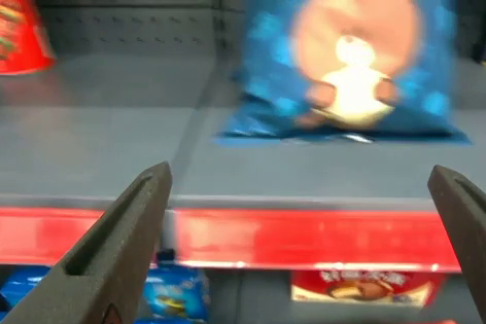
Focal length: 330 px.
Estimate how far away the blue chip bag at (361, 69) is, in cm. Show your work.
Real size ≈ 16.7 cm
Edge pixels: (240, 69), (451, 69)
Apparent size = 451 - 240 = 211 px
Distance from the camera = focal length · real size / apparent size = 330 · 16.7 / 211 = 26.1 cm
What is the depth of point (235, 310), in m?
0.605
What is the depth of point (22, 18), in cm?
35.4
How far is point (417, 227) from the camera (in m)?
0.224
